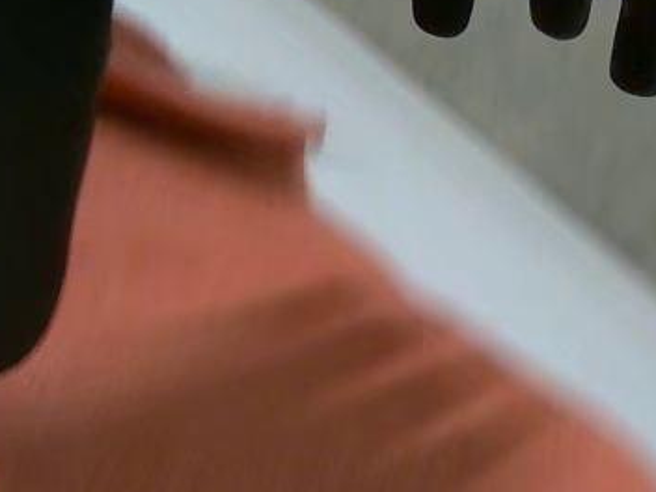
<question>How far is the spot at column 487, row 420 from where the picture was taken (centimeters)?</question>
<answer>28.3</answer>
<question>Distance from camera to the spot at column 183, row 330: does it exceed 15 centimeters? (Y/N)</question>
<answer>Y</answer>
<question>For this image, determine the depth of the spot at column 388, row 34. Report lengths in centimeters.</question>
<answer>82.6</answer>
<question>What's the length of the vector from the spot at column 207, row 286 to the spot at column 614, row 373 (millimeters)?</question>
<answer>251</answer>
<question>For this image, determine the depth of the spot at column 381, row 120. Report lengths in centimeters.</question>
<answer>58.7</answer>
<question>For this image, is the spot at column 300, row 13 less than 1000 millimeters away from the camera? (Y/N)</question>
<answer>Y</answer>
